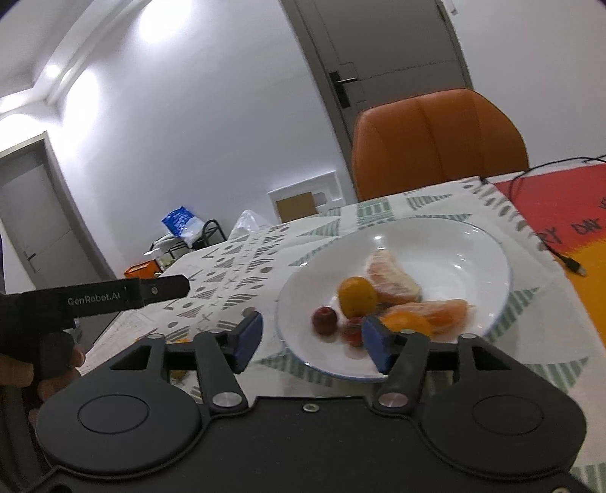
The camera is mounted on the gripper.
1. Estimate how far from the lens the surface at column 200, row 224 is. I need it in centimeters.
191.0
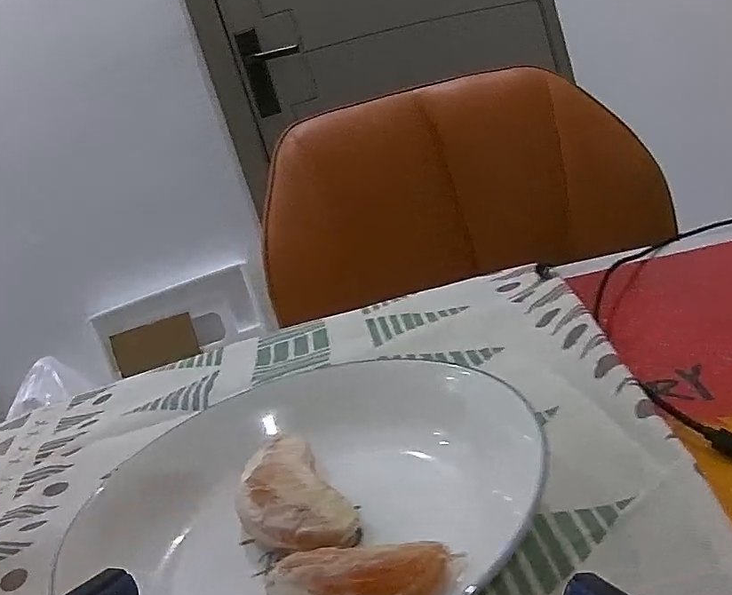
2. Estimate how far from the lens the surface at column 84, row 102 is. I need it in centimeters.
157.1
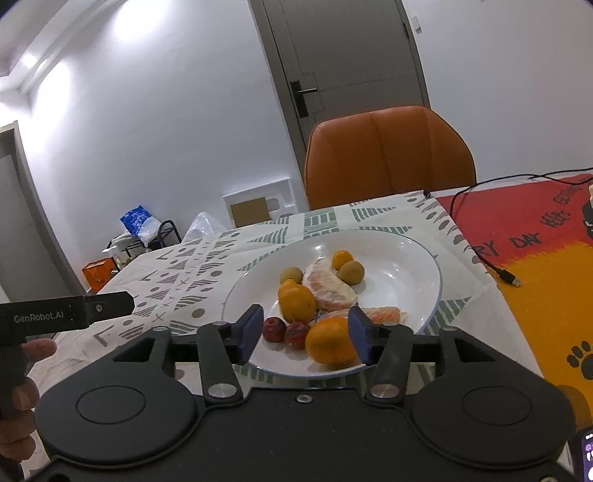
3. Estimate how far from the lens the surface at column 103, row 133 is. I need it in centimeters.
156.3
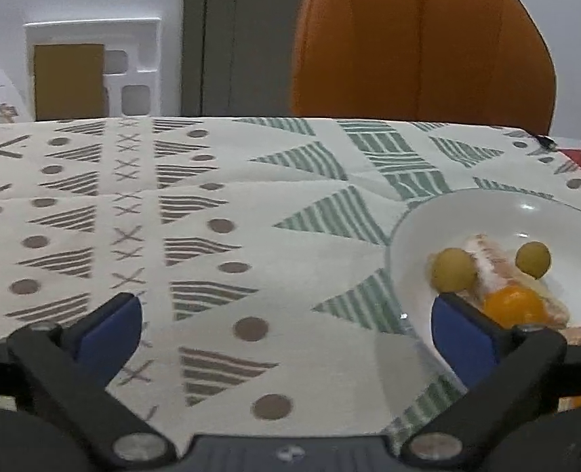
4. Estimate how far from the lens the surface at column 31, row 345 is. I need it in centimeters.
8.7
